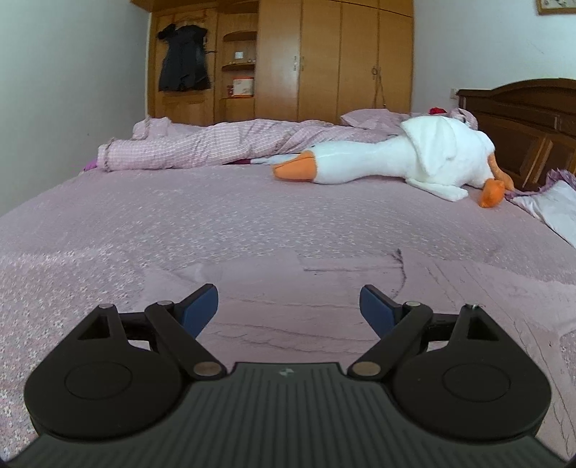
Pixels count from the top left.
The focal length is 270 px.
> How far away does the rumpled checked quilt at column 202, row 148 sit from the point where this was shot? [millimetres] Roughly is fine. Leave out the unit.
872
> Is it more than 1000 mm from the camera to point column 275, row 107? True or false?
True
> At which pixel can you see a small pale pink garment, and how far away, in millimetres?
column 288, row 306, 286 mm
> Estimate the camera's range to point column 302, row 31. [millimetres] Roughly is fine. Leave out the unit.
2169
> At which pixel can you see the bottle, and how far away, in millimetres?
Not in this picture
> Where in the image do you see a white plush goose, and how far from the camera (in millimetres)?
column 396, row 158, 771 mm
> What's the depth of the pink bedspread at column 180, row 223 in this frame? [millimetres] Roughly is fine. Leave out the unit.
471
